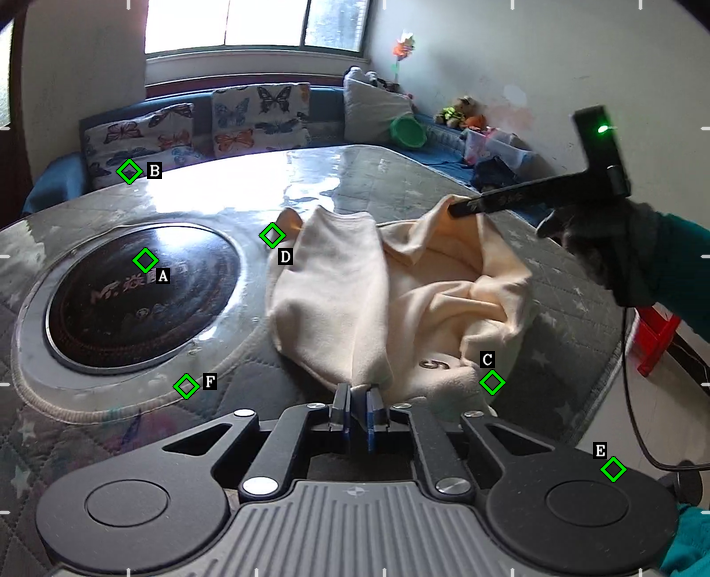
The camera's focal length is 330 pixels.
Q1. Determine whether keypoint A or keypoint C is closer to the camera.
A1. keypoint C

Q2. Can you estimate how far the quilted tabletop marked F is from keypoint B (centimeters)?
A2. 148.7

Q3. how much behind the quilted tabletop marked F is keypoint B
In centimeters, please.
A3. 93.4

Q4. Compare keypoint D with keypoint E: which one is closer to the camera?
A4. keypoint E

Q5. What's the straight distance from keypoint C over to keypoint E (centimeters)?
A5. 13.6

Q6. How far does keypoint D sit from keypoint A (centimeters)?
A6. 15.0

